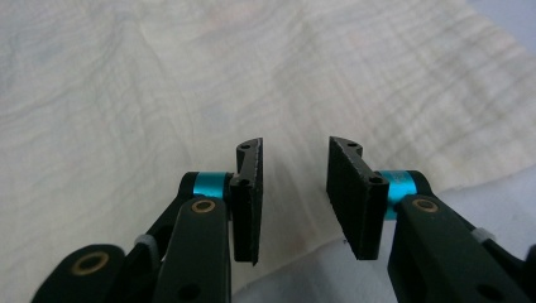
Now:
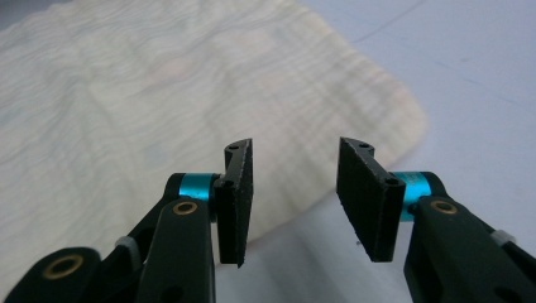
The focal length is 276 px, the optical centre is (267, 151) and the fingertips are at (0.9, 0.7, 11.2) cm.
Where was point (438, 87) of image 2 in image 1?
out of view
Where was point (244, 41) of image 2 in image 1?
out of view
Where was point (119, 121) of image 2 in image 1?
[173, 71]
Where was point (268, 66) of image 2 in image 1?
[358, 22]
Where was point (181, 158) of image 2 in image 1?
[246, 125]
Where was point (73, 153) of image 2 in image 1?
[121, 103]
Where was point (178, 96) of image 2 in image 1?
[244, 48]
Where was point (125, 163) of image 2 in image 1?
[180, 123]
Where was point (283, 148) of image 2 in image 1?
[374, 128]
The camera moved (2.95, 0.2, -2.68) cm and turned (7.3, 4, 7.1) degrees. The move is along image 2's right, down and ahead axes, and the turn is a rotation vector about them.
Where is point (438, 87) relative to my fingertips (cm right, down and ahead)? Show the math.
Same point in image 1: out of view, so can't triangulate
Depth ~ 15.9 cm
Right of the camera = (x - centre x) * depth / focal length = (438 - 267) * 15.9 / 276 = 9.9 cm
Down from the camera = (y - centre y) * depth / focal length = (87 - 151) * 15.9 / 276 = -3.7 cm
From the fingertips = (right, down, depth) - fingertips = (9.9, -3.7, 15.9) - (0.9, 0.7, 11.2) = (9.0, -4.4, 4.7) cm
Between the fingers? no
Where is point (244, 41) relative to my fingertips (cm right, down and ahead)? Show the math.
Same point in image 1: out of view, so can't triangulate
Depth ~ 20.2 cm
Right of the camera = (x - centre x) * depth / focal length = (244 - 267) * 20.2 / 276 = -1.7 cm
Down from the camera = (y - centre y) * depth / focal length = (41 - 151) * 20.2 / 276 = -8.1 cm
From the fingertips = (right, down, depth) - fingertips = (-1.7, -8.1, 20.2) - (0.9, 0.7, 11.2) = (-2.6, -8.8, 9.0) cm
Between the fingers? no
